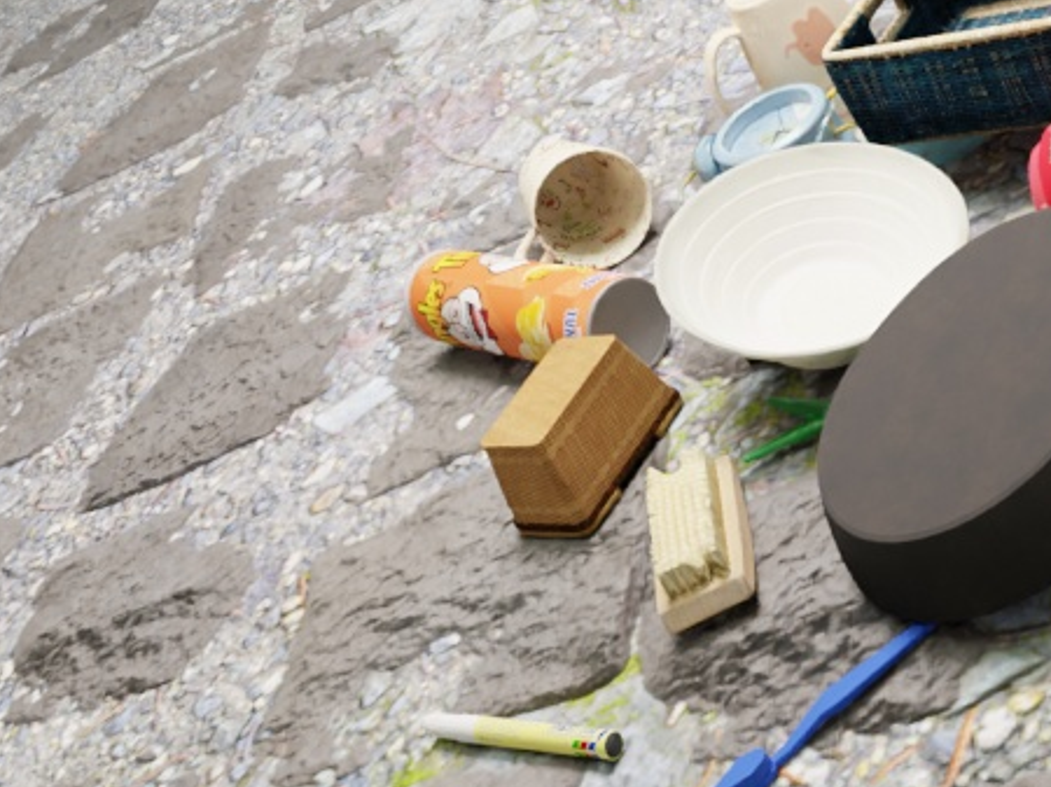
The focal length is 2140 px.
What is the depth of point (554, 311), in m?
1.323
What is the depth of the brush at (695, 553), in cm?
110.2
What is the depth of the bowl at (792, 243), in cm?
119.4
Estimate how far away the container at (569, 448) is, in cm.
121.5
